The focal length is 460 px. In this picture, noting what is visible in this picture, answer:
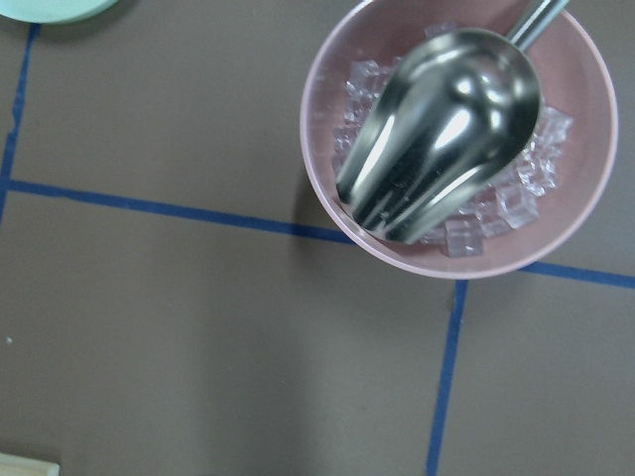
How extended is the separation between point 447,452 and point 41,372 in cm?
35.1

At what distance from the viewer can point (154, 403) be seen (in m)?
0.39

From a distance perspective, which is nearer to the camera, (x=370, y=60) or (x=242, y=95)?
(x=370, y=60)

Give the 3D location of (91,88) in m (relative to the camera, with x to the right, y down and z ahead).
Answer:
(-0.198, -0.129, 0.400)

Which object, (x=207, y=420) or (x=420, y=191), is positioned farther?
(x=207, y=420)

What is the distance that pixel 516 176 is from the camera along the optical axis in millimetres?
335

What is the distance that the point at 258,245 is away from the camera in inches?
15.37

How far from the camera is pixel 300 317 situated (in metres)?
0.39

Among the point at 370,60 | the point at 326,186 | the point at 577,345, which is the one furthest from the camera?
the point at 577,345

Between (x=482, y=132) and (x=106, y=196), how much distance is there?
30.8cm

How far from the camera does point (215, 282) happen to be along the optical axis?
39.1 centimetres

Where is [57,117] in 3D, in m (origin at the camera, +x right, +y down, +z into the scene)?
(-0.229, -0.104, 0.400)

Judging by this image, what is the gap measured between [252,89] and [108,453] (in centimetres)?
33.4

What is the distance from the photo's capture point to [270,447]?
1.262 ft

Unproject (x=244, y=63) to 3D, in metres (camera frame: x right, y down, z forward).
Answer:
(-0.064, -0.149, 0.396)

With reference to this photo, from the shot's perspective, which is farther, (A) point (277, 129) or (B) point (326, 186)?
(A) point (277, 129)

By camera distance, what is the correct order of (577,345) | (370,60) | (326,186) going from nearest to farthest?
(326,186), (370,60), (577,345)

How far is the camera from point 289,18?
0.40m

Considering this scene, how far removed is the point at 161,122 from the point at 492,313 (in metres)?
0.33

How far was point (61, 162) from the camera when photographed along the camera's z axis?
39.9cm

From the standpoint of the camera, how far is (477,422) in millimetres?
379

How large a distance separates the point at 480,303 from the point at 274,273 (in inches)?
6.86

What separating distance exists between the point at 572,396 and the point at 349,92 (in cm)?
30.6
